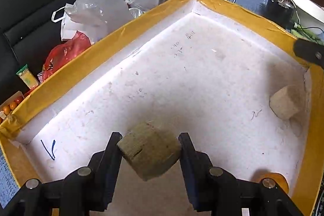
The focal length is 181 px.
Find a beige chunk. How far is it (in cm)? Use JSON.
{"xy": [149, 152], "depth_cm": 9.2}
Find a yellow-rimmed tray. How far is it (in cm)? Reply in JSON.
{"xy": [105, 45], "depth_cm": 16.4}
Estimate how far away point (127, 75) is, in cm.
18.9
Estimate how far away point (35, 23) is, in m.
0.610
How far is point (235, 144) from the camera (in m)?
0.147
